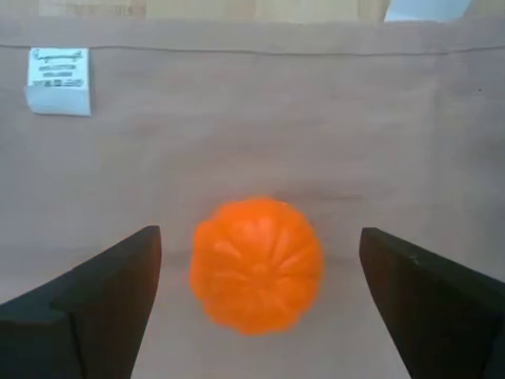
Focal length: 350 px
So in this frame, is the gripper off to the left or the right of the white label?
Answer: right
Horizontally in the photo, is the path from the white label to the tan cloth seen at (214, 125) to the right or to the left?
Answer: right
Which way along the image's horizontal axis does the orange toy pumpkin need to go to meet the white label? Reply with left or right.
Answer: left
